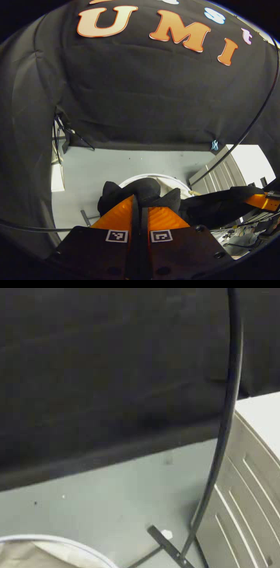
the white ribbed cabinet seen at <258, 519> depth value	21.9 inches.
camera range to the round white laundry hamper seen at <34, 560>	19.1 inches.
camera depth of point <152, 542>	36.3 inches.
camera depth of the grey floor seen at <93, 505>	39.9 inches.
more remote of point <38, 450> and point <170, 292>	Point <38, 450>.
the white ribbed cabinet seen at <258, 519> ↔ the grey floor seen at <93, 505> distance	25.0 inches.
